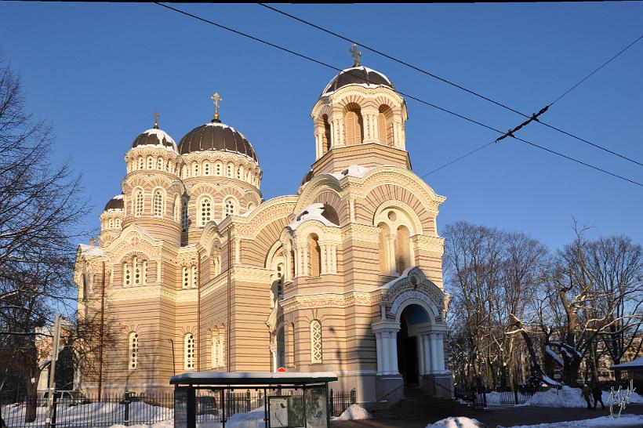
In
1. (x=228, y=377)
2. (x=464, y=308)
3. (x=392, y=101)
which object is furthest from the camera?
(x=464, y=308)

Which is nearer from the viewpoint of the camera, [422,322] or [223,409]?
[223,409]

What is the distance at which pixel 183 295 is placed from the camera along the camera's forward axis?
1395 inches

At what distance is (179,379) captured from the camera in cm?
1315

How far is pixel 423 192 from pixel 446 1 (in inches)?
928

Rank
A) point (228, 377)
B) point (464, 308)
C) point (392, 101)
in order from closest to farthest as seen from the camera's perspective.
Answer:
point (228, 377) → point (392, 101) → point (464, 308)

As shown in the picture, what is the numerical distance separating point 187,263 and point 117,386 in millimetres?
7844

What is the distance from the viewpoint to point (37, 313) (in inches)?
591

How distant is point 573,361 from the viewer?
29359 millimetres

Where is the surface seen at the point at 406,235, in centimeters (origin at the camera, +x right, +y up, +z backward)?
(394, -100, -2792)

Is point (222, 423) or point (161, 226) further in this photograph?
point (161, 226)

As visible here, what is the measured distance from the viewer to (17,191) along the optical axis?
562 inches

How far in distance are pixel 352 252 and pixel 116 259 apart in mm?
16476

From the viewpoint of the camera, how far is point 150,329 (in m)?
33.7

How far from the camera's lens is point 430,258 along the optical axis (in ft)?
90.9

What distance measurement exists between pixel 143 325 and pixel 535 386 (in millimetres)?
21677

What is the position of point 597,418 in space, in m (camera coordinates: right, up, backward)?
(9.03, -6.69, -19.75)

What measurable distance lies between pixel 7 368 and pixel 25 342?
37.7 ft

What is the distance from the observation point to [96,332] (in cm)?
2077

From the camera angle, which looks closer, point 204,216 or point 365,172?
point 365,172

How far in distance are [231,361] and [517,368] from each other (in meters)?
31.3

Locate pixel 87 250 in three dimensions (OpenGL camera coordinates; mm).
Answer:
(-14315, -2230, -36875)

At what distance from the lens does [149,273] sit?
34781 mm
